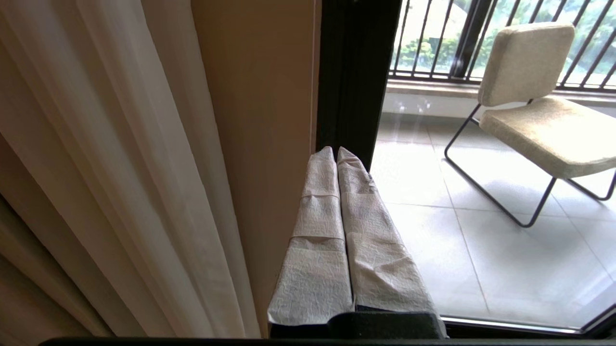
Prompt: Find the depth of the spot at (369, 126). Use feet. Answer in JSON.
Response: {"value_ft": 1.9}

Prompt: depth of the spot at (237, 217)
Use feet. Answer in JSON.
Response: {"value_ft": 2.0}

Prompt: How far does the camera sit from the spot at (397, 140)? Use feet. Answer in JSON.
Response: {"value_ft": 6.7}

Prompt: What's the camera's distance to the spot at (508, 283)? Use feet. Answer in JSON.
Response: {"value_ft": 4.4}

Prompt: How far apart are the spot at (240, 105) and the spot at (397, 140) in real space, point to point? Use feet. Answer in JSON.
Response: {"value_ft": 5.7}

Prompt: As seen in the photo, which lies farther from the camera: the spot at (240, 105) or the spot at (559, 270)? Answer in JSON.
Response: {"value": "spot at (559, 270)"}

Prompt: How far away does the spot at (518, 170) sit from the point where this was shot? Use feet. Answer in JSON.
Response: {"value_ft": 6.0}

